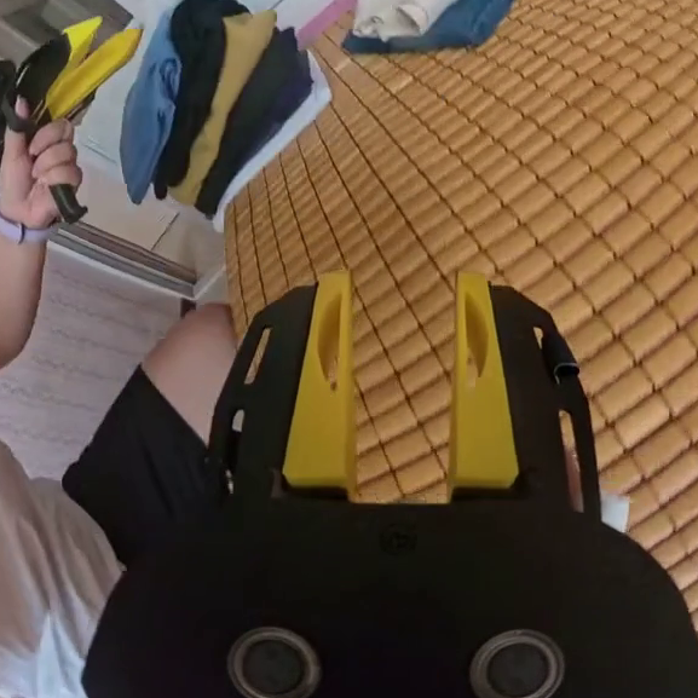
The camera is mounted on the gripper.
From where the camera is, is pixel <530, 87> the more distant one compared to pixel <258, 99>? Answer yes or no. No
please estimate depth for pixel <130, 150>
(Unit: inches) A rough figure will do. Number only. 16
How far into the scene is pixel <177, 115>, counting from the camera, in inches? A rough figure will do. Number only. 13
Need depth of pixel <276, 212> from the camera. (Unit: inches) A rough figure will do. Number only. 17
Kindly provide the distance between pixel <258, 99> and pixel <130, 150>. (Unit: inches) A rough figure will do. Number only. 9
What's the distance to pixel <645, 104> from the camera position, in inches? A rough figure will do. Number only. 6
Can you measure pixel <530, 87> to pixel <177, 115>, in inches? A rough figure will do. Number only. 16
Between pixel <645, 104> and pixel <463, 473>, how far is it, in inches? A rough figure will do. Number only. 13
